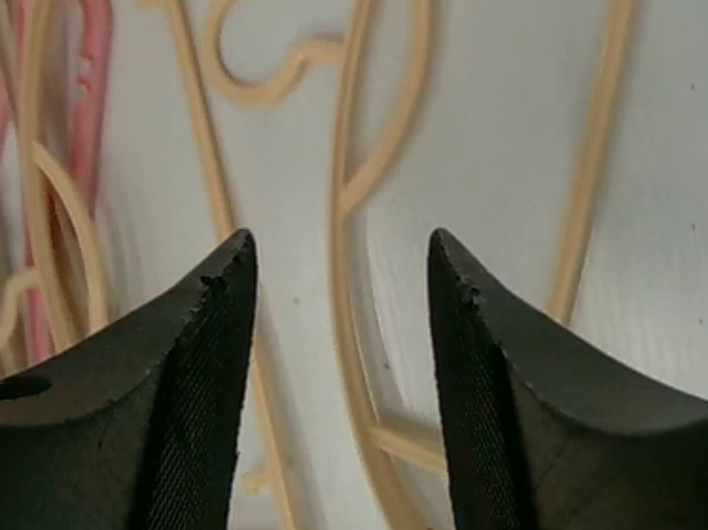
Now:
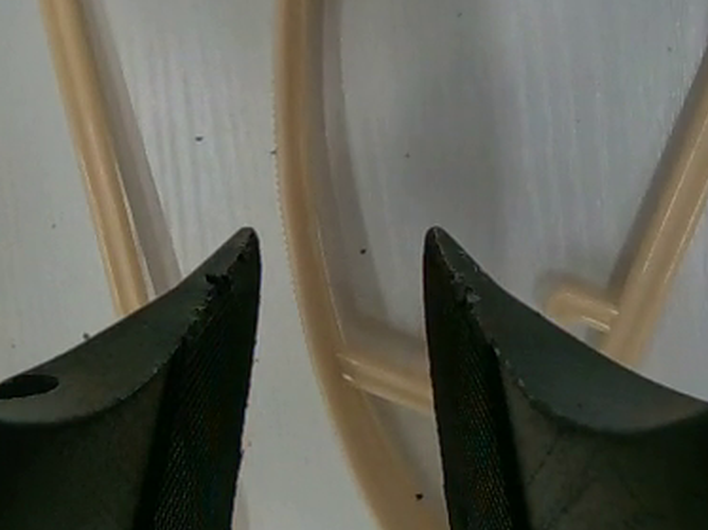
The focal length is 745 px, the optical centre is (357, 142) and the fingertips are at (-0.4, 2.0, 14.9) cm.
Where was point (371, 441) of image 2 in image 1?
[395, 490]
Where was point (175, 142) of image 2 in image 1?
[283, 303]
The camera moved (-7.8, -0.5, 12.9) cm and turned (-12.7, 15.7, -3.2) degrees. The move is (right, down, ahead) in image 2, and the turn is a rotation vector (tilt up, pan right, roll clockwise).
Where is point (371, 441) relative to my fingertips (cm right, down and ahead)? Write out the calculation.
Same point in image 1: (395, 490)
Lens distortion: small
Without the rotation = (395, 490) rotated by (12.7, -15.7, 3.2) degrees = (178, 306)
Disparity in x = 178 - 371 = -193 px
Pixels from centre = 178 - 357 = -179 px
Depth = (focal length * move right - pixels from centre * move ahead) / disparity = (745 * (-7.8) - (-179) * 12.9) / (-193) = (-5811 - (-2309.1)) / (-193) = -3501.9 / (-193) = 18.1 cm
Right of the camera = (x - centre x) * depth / focal length = (371 - 357) * 18.1 / 745 = 0.3 cm
Down from the camera = (y - centre y) * depth / focal length = (441 - 142) * 18.1 / 745 = 7.3 cm
Offset = (right, down, depth) - fingertips = (0.3, 7.3, 18.1) - (-0.4, 2.0, 14.9) = (0.7, 5.3, 3.2) cm
Would the fingertips close on that exact spot? no
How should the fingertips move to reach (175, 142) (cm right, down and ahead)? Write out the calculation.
Same point in image 1: (283, 303)
Lens distortion: small
Without the rotation = (283, 303) rotated by (12.7, -15.7, 3.2) degrees = (64, 129)
Disparity in x = 64 - 175 = -111 px
Pixels from centre = 64 - 357 = -293 px
Depth = (focal length * move right - pixels from centre * move ahead) / disparity = (745 * (-7.8) - (-293) * 12.9) / (-111) = (-5811 - (-3779.7)) / (-111) = -2031.3 / (-111) = 18.3 cm
Right of the camera = (x - centre x) * depth / focal length = (175 - 357) * 18.3 / 745 = -4.5 cm
Down from the camera = (y - centre y) * depth / focal length = (142 - 142) * 18.3 / 745 = 0.0 cm
Offset = (right, down, depth) - fingertips = (-4.5, 0.0, 18.3) - (-0.4, 2.0, 14.9) = (-4.1, -2.0, 3.4) cm
Would the fingertips close on that exact spot? no
